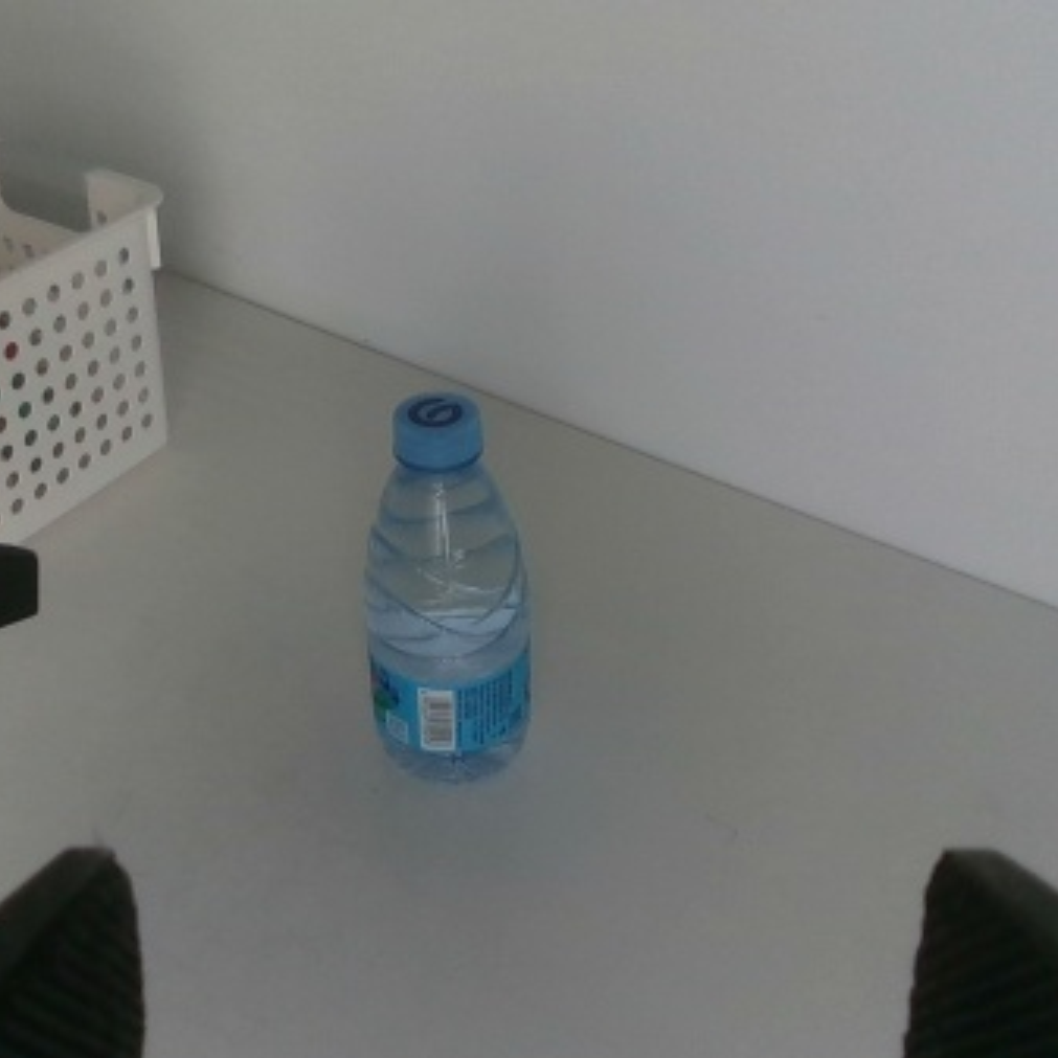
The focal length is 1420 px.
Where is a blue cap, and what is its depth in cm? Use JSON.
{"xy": [441, 437], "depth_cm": 48.3}
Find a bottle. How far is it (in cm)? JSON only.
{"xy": [447, 576], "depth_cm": 50.2}
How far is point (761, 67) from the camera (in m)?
0.598
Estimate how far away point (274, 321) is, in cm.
90.6
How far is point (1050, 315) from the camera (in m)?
0.579
